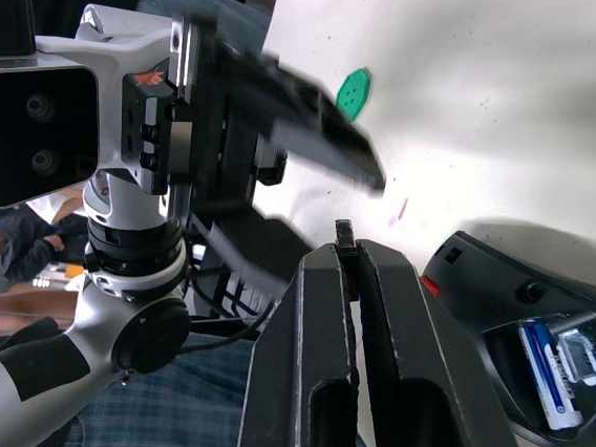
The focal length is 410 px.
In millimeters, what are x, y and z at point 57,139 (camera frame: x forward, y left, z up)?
(139, 81, 28)

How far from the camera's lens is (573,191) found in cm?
16.0

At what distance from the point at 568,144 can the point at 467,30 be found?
4.07 inches

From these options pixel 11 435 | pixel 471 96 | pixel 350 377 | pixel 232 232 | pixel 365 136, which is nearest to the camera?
pixel 350 377

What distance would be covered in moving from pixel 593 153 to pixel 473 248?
0.190 ft

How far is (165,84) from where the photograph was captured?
0.147 metres

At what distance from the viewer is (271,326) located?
0.068 m

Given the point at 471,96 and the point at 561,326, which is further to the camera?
the point at 471,96

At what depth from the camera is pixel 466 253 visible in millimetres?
169

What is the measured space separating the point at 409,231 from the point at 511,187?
0.067 m

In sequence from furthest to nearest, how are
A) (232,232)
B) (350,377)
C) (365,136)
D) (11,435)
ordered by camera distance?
1. (11,435)
2. (232,232)
3. (365,136)
4. (350,377)

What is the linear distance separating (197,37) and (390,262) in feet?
0.322

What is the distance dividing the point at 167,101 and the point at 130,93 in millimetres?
21

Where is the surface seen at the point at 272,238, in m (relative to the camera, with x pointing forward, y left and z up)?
(0.152, 0.009, -0.006)

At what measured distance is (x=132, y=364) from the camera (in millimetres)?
310

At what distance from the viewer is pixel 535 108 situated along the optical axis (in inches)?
7.20

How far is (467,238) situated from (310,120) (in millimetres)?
97

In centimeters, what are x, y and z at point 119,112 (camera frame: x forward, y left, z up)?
(15.9, 6.9, 4.3)

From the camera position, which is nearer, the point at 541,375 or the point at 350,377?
the point at 350,377

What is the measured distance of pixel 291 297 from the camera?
0.244 ft

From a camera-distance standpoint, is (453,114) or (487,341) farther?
(453,114)

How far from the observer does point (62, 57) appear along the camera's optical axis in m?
0.145

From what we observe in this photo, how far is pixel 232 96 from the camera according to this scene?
0.451ft
